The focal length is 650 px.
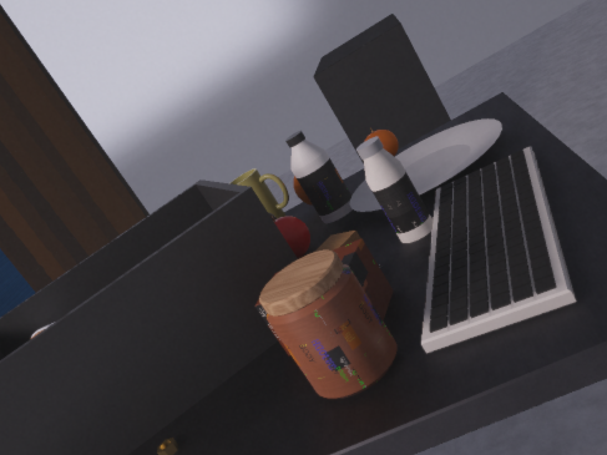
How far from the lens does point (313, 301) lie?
1.804 feet

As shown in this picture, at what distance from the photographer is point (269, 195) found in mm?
1224

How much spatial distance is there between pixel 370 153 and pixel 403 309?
205 millimetres

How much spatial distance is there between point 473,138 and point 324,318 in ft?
1.825

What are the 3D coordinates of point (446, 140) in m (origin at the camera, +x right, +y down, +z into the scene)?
(0.231, -0.140, 1.069)

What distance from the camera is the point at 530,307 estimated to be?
53.4cm

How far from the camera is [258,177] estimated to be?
1.213 meters

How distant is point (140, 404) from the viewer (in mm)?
723

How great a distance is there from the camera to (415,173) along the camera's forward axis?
1.025 m

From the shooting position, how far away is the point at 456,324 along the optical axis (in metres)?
0.565

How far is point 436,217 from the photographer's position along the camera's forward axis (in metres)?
0.798

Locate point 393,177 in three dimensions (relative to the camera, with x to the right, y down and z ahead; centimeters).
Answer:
(10.6, -5.9, 78.4)

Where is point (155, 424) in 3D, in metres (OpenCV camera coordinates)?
(-0.169, 0.224, 0.731)

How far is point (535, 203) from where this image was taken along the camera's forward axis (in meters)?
0.679

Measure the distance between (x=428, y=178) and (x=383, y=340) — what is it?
0.442 meters
